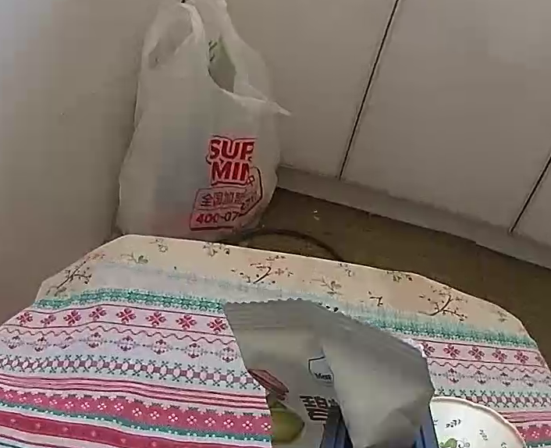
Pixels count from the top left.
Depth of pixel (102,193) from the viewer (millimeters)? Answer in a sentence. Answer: The distance from the camera to pixel (102,193) is 811 mm.
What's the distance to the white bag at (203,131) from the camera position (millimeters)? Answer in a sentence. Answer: From where the picture was taken, the white bag at (203,131) is about 791 mm away.
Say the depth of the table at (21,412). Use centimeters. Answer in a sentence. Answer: Measured from the camera, the table at (21,412) is 32.3 cm away.
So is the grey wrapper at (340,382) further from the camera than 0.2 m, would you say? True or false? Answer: false
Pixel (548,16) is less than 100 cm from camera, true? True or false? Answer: true
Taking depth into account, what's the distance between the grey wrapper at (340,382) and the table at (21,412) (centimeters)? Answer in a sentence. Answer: The 3D distance between the grey wrapper at (340,382) and the table at (21,412) comes to 33.1 cm.
